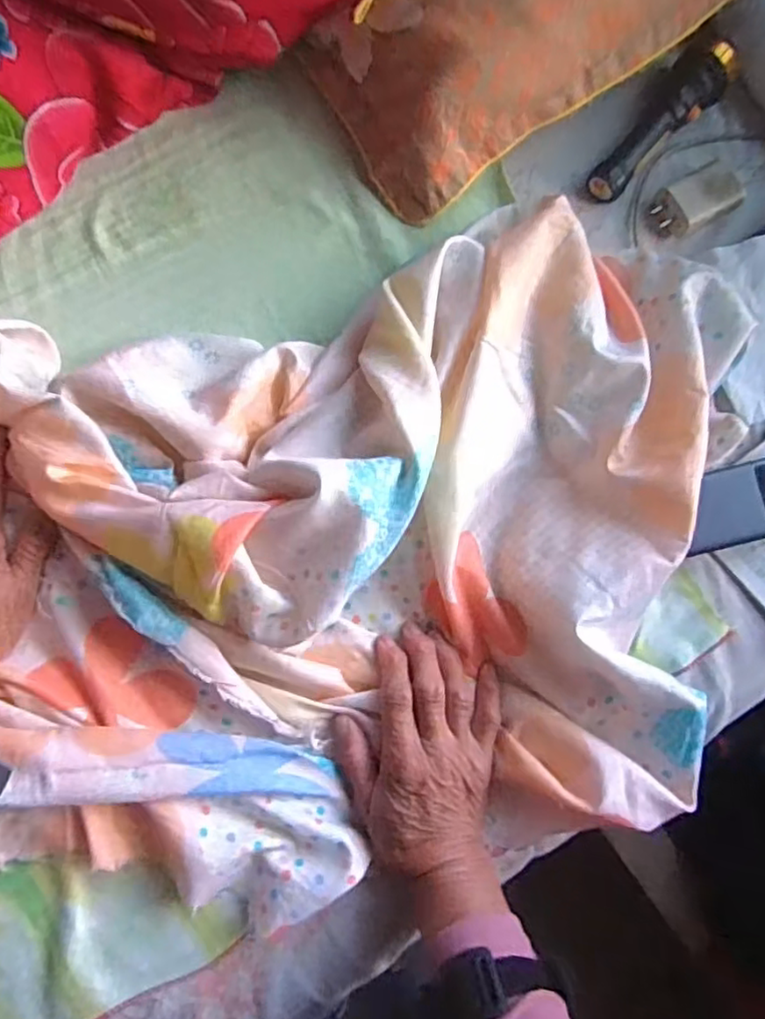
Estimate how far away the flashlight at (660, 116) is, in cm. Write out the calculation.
Opposite edges: (727, 41), (603, 203)
Physical span ~ 15.6 cm
Span in the image = sqrt((727 - 603)**2 + (203 - 41)**2) = 204 px
Focal length ~ 640 px
Depth = focal length * physical span / span in the image = 640 * 15.6 / 204 = 48.9 cm
